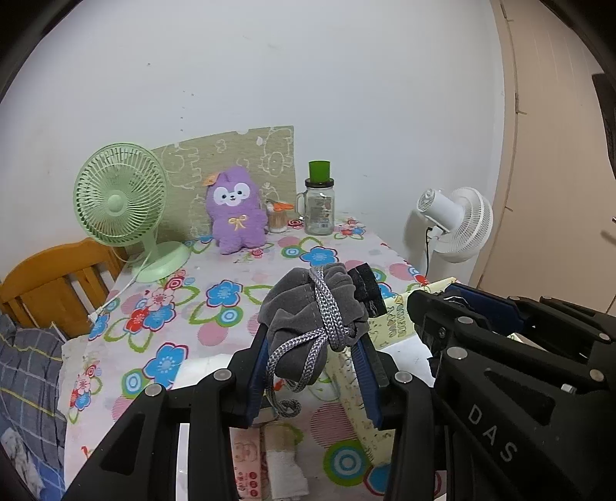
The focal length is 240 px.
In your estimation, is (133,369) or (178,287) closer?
(133,369)

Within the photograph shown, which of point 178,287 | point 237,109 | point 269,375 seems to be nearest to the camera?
point 269,375

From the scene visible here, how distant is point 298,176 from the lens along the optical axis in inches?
26.00

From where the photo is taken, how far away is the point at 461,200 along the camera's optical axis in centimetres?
70.5

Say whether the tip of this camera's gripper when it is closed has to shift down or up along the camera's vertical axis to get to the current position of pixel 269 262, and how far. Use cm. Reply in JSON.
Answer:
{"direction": "up", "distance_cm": 5.0}

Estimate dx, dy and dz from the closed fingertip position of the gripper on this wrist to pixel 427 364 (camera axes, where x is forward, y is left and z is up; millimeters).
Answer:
(151, -162, -97)

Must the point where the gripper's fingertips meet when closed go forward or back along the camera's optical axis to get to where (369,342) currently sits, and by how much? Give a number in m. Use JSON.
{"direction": "back", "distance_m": 0.030}

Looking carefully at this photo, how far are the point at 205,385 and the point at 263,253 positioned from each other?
1.636 feet

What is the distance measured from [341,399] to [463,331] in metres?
0.210

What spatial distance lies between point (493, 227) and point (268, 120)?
1197 millimetres

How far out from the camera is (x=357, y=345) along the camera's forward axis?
0.103 metres

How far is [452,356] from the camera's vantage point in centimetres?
6.0

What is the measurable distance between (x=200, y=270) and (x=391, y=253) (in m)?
0.448

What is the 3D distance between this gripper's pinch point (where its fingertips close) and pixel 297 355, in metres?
0.035

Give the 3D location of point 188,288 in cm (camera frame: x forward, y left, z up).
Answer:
(45.0, 25.6, -3.9)

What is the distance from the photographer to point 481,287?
1.151m

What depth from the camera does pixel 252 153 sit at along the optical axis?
58.1 centimetres

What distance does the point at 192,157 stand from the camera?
52.8 centimetres

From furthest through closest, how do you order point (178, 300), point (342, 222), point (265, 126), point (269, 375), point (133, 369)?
point (342, 222), point (265, 126), point (178, 300), point (133, 369), point (269, 375)

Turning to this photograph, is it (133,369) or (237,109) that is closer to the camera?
(133,369)

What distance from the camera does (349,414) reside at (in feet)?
0.710

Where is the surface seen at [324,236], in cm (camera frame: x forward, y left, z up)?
(61.7, -3.6, 8.7)

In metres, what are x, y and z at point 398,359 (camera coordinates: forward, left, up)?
(0.294, -0.120, -0.123)

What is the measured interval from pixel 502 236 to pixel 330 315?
4.324ft

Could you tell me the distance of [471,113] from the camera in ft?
2.227

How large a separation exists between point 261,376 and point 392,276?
42.4cm
